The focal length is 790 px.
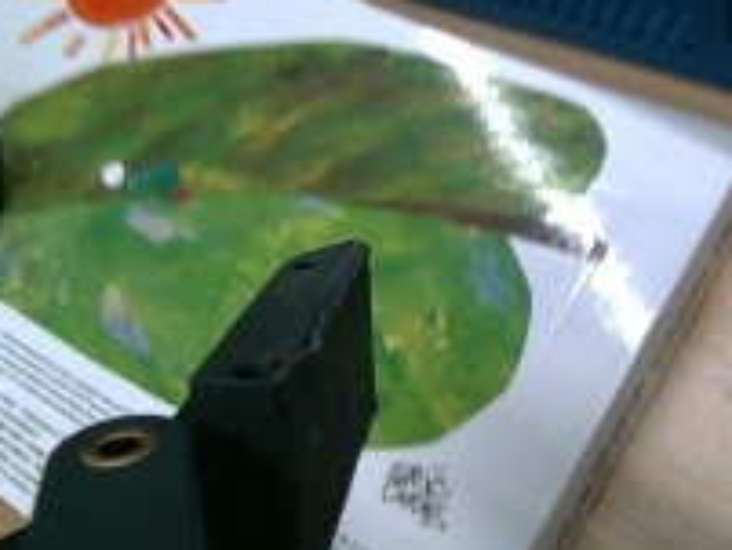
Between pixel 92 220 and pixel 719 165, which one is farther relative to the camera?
pixel 92 220

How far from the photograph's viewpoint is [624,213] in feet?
0.48

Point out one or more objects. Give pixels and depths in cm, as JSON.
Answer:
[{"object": "book", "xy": [551, 300], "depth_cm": 14.3}]

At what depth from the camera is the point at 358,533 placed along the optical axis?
131 mm

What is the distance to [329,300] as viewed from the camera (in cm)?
8.6

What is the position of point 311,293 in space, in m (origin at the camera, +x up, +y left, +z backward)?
(-0.002, 0.005, -0.087)

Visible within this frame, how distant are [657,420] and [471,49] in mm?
91

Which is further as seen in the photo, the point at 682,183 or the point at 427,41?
the point at 427,41

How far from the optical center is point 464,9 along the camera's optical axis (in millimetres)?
222

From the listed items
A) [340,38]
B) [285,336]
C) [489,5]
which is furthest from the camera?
[489,5]

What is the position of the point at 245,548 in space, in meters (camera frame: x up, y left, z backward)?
(-0.025, 0.010, -0.075)

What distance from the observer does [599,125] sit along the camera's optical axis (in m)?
0.16

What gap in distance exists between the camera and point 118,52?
0.20 metres

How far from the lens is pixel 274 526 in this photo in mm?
73

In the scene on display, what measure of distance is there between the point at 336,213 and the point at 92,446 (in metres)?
0.10

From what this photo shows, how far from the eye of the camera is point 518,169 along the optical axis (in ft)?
0.52

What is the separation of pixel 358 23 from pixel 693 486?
0.12 metres

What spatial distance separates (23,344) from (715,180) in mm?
142
